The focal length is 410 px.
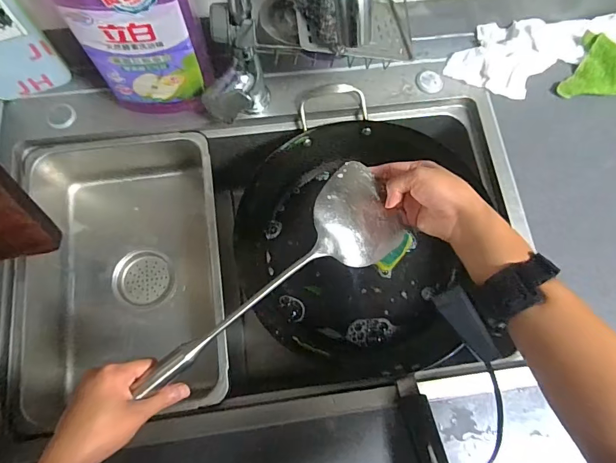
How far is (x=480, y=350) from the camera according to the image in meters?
0.35

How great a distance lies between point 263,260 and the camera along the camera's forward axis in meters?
0.59

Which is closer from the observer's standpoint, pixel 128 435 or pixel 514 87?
pixel 128 435

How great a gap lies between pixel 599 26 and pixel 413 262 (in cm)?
44.4

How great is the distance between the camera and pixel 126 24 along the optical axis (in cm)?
41.0

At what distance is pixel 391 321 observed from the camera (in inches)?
22.22

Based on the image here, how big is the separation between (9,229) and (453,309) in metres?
0.44

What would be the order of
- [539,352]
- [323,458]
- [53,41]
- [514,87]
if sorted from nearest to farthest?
[539,352] < [323,458] < [53,41] < [514,87]

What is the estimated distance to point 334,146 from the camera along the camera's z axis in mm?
587

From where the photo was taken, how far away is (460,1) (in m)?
0.62

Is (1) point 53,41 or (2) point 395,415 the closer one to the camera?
(2) point 395,415

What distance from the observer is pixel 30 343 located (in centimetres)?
49.2

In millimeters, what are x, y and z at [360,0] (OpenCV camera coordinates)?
(32, -139, 246)

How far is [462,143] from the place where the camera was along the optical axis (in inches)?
23.37

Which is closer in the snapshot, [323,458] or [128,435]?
[128,435]

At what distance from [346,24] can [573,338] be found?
27.0cm

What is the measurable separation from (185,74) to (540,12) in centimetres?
54.2

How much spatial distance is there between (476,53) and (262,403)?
558 millimetres

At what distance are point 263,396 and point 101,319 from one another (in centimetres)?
26.0

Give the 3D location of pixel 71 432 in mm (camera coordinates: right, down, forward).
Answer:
(-184, 156, 317)

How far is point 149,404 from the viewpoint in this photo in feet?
1.18

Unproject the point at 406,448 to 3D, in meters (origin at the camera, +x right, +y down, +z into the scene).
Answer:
(0.107, 0.236, 0.443)

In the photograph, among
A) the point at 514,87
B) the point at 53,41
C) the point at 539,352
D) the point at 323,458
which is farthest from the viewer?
the point at 514,87
